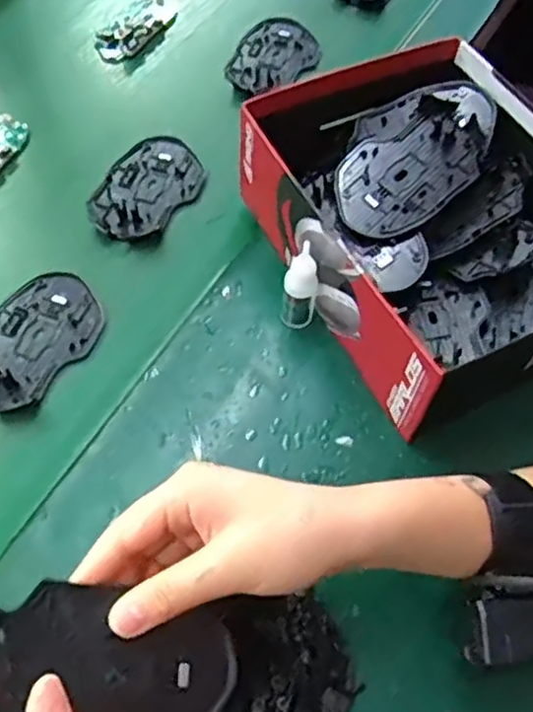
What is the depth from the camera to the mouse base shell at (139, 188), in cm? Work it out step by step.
Edges: (100, 232), (190, 148)
Physical span across the view ≈ 9.9 cm
Apparent span = √((190 - 100)² + (232 - 148)²) = 123 px
Focal length ≈ 700 px
Depth = focal length × physical span / apparent span = 700 × 9.9 / 123 = 56.3 cm
